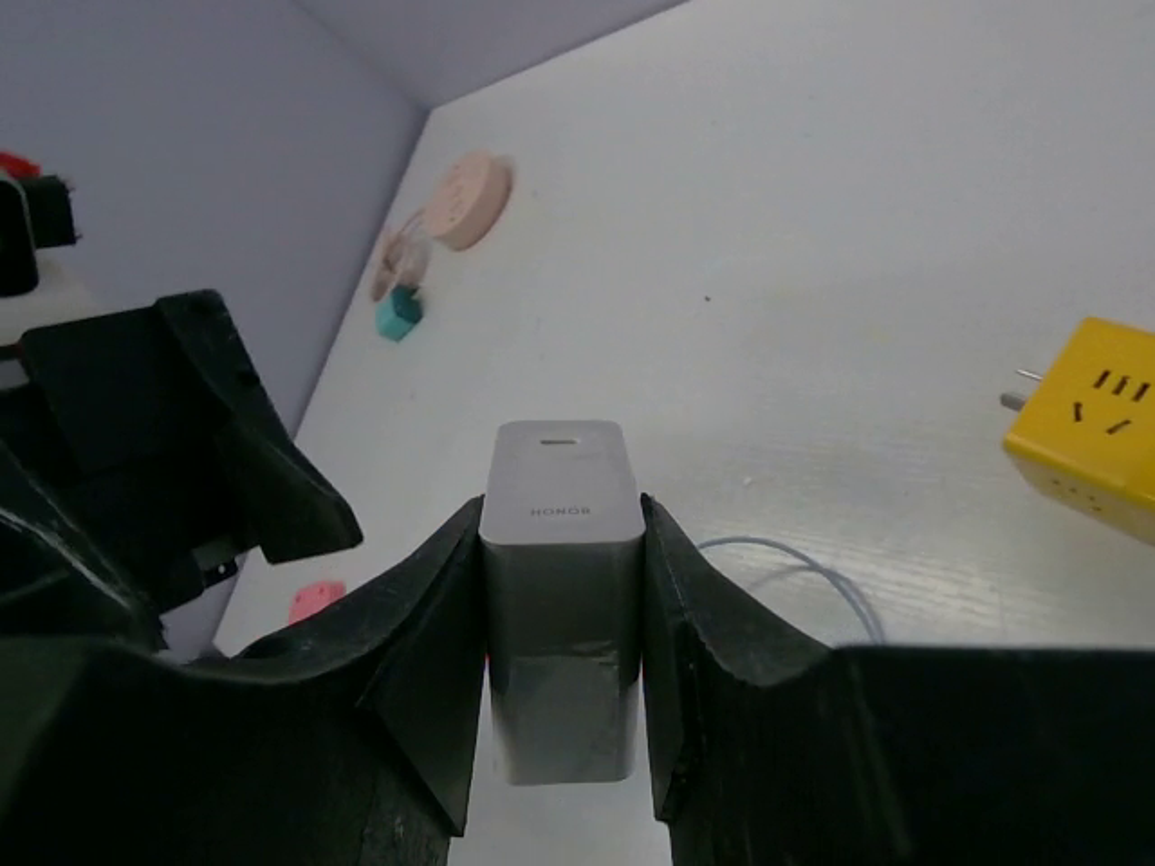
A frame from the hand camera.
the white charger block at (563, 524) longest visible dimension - 7 centimeters
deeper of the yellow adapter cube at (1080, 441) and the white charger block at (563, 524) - the yellow adapter cube
